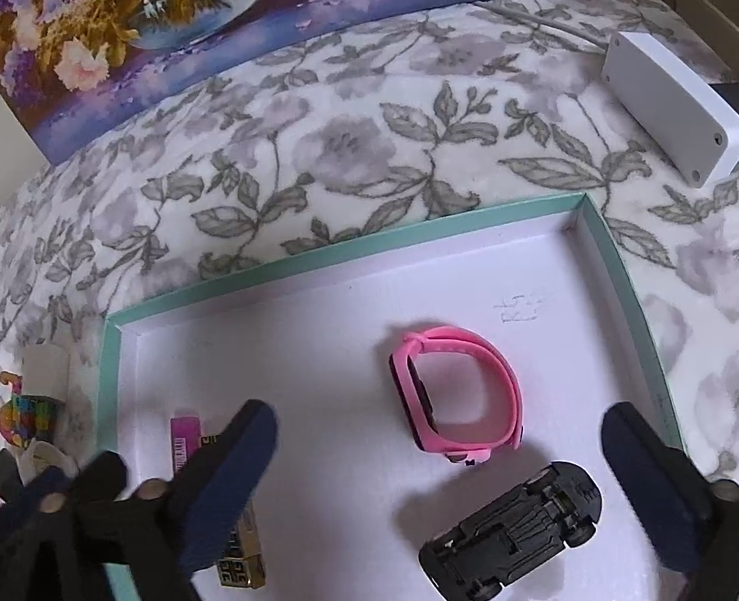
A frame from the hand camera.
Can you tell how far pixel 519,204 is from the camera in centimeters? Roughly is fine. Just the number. 18
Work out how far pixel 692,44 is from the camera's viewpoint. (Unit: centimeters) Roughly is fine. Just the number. 22
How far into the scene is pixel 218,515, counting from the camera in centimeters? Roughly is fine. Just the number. 8
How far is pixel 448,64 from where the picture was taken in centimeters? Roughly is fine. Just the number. 27
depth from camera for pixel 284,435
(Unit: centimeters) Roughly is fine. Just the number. 19
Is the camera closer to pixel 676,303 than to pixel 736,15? Yes.
